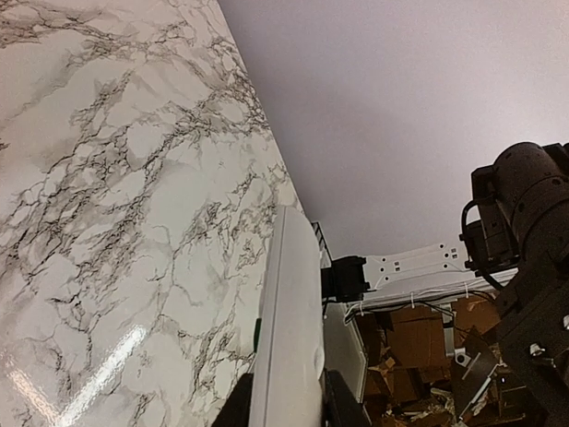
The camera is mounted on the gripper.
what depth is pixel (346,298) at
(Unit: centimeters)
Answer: 56.3 cm
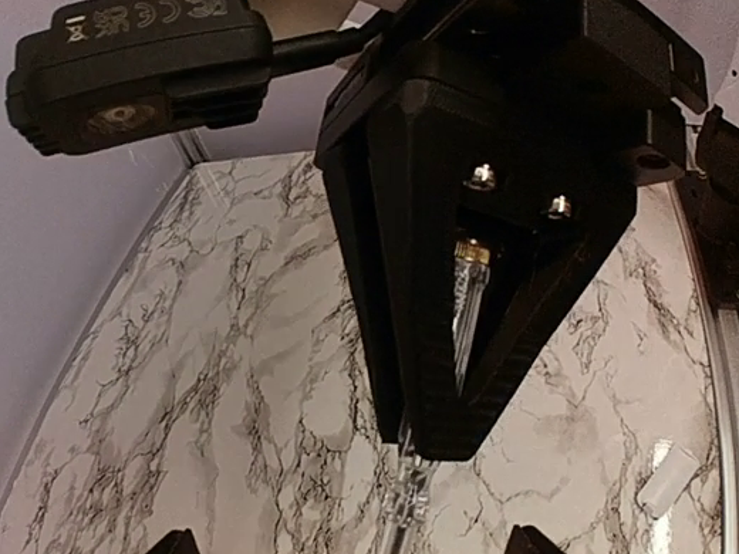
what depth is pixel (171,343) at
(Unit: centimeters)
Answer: 50.8 cm
